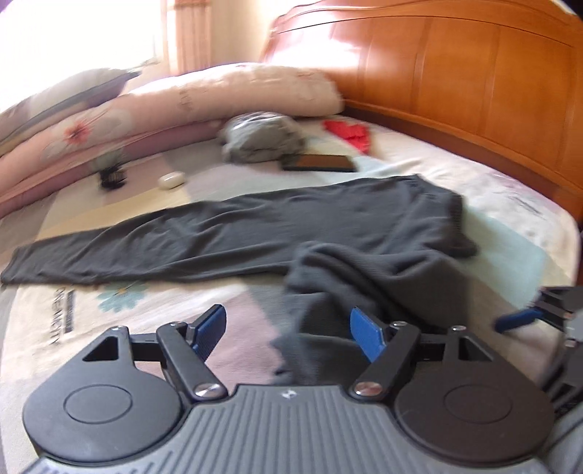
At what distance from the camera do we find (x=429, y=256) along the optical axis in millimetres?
203

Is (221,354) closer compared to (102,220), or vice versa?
(221,354)

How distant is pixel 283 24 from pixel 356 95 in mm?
819

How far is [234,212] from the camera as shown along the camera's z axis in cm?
39.1

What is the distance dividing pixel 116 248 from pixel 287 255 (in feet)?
0.821

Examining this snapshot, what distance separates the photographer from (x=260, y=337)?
23.4 centimetres

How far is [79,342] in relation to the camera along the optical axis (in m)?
0.214

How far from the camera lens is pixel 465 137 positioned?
62.9 centimetres

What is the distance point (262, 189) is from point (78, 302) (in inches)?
13.47

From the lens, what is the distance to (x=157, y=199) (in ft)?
1.503

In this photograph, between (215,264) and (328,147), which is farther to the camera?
(328,147)

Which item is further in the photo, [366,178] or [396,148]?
[396,148]

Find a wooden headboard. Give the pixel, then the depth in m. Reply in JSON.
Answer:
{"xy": [474, 84], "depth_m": 0.544}

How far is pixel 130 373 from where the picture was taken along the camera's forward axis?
60 mm

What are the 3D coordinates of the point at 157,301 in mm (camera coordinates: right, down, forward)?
(-144, 60, 269)

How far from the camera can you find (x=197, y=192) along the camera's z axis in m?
0.463

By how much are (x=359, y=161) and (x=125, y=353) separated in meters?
0.600

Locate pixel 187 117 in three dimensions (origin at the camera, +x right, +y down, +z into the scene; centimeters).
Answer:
(-28.7, -36.1, 66.8)
